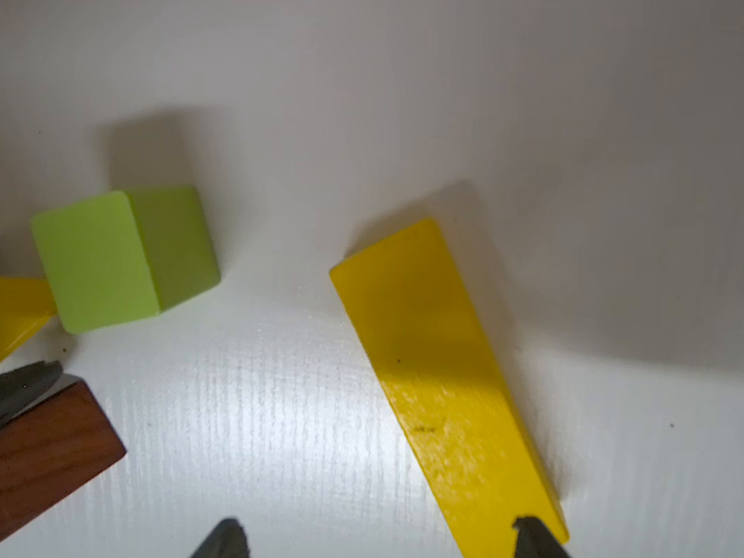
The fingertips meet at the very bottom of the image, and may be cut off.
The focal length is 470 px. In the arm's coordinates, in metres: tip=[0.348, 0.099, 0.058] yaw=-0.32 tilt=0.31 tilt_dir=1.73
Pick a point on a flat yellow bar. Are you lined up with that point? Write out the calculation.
Flat yellow bar: pixel (445, 393)
Spot straight below the gripper: (399, 422)
Error right in the picture ≈ 0.013 m
Error up in the picture ≈ 0.017 m
Picture right, in the arm's axes = (cos(yaw), sin(yaw)) = (cos(-0.32), sin(-0.32)) = (0.949, -0.315)
Picture up, in the arm's axes = (-sin(yaw), cos(yaw)) = (0.315, 0.949)
Move = error right × picture right + error up × picture up = 0.013 × (0.949, -0.315) + 0.017 × (0.315, 0.949) = (0.018, 0.012) m
New position = tip + move = (0.348, 0.099) + (0.018, 0.012) = (0.366, 0.111) m
Distance to move = √(0.018² + 0.012²) = 0.022 m
Lined up (within 0.02 m)? 0.022 ≥ 0.02, so no
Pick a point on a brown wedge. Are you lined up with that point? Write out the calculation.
Brown wedge: pixel (39, 457)
Spot straight below the gripper: (399, 422)
Error right in the picture ≈ -0.116 m
Error up in the picture ≈ -0.013 m
Picture right, in the arm's axes = (cos(yaw), sin(yaw)) = (cos(-0.32), sin(-0.32)) = (0.949, -0.315)
Picture up, in the arm's axes = (-sin(yaw), cos(yaw)) = (0.315, 0.949)
Move = error right × picture right + error up × picture up = -0.116 × (0.949, -0.315) + (-0.013) × (0.315, 0.949) = (-0.114, 0.024) m
New position = tip + move = (0.348, 0.099) + (-0.114, 0.024) = (0.234, 0.123) m
Distance to move = √((-0.114)² + 0.024²) = 0.116 m
Lined up (within 0.02 m)? 0.116 ≥ 0.02, so no
